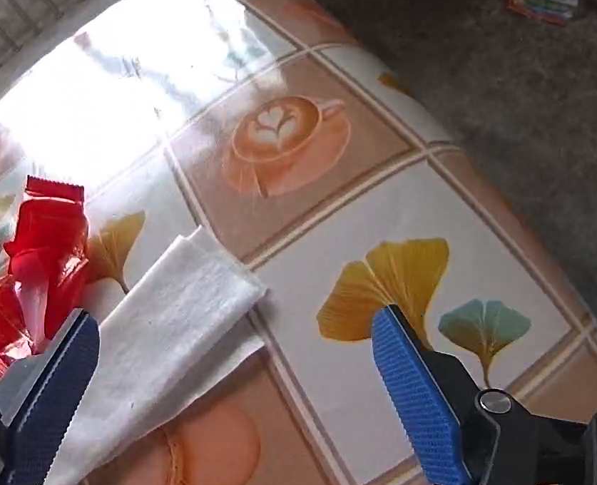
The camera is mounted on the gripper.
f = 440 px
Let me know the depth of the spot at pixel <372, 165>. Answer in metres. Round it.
0.18 metres
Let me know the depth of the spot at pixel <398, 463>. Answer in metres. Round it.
0.13 metres
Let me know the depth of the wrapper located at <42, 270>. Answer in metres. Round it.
0.19 metres
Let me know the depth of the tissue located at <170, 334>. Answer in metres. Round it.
0.17 metres
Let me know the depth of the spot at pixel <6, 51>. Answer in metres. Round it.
1.74 metres
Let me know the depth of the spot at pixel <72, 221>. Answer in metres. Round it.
0.21 metres
